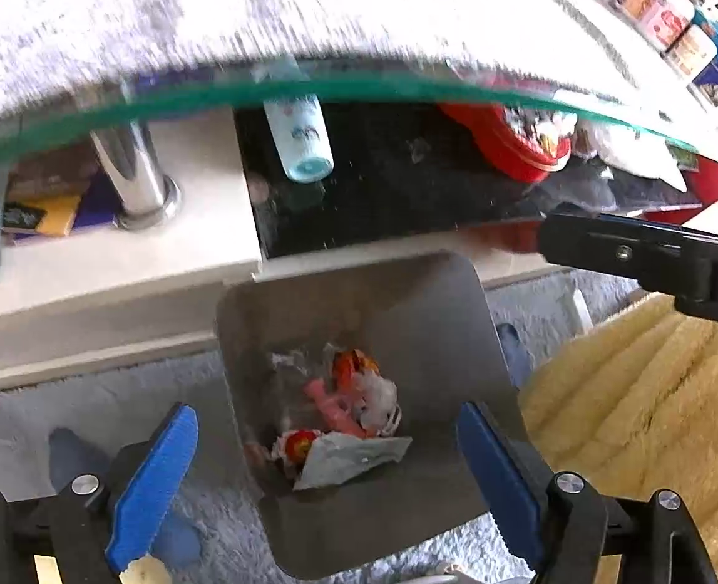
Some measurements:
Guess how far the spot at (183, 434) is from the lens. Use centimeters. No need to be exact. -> 10cm
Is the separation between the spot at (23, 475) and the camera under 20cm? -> no
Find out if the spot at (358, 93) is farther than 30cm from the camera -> no
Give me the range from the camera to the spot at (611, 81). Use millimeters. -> 182mm
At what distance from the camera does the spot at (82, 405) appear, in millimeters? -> 368mm
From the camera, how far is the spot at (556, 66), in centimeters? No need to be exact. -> 16cm
